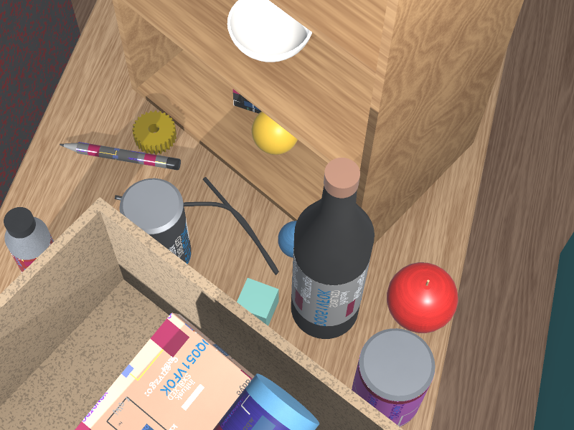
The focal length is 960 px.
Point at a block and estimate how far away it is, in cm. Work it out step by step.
Position in the image: (259, 299)
Opposite edges: (240, 293), (275, 308)
Apparent span = √((275 − 240)² + (308 − 293)²) = 38 px
Physical span ≈ 4.1 cm
Distance = focal length × physical span ÷ apparent span = 960 × 4.1 ÷ 38 = 103.6 cm
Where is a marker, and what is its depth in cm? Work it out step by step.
Position in the image: (124, 155)
Opposite edges: (59, 144), (180, 164)
Apparent span = √((180 − 59)² + (164 − 144)²) = 123 px
Physical span ≈ 15.0 cm
Distance = focal length × physical span ÷ apparent span = 960 × 15.0 ÷ 123 = 117.1 cm
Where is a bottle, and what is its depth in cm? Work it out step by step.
Position in the image: (331, 255)
Opposite edges: (293, 246), (371, 250)
Apparent span = √((371 − 293)² + (250 − 246)²) = 78 px
Physical span ≈ 7.3 cm
Distance = focal length × physical span ÷ apparent span = 960 × 7.3 ÷ 78 = 89.8 cm
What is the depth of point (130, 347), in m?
1.043
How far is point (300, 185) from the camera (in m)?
1.133
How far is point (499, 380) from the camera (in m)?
1.930
